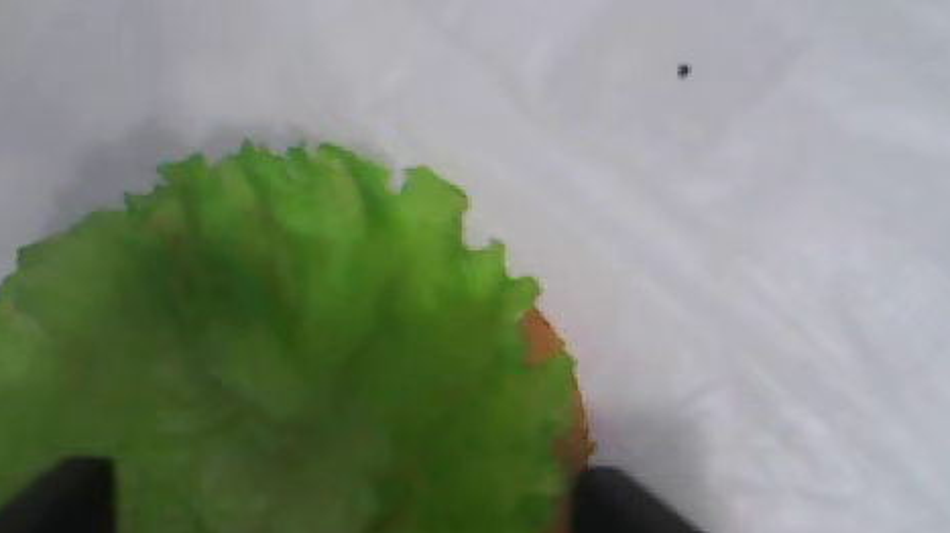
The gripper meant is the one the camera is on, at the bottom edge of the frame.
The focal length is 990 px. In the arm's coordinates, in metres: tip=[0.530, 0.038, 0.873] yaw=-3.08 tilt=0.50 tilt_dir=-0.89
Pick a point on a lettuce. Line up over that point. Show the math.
Lettuce: at (281, 505)
Where the gripper would land: (388, 495)
Gap right in the image: about -0.014 m
Gap up in the image: about -0.002 m
Image right, in the arm's axes = (cos(yaw), sin(yaw)) = (cos(-3.08), sin(-3.08)) = (-0.998, -0.062)
Image up, in the arm's axes = (-sin(yaw), cos(yaw)) = (0.062, -0.998)
Move = gap right * image right + gap up * image up = -0.014 * (-0.998, -0.062) + (-0.002) * (0.062, -0.998) = (0.014, 0.003) m
Target = tip + move = (0.530, 0.038) + (0.014, 0.003) = (0.544, 0.041) m
Distance to move = sqrt(0.014^2 + 0.003^2) = 0.014 m
Lined up before the move (within 0.02 m)? 0.014 < 0.02, so yes
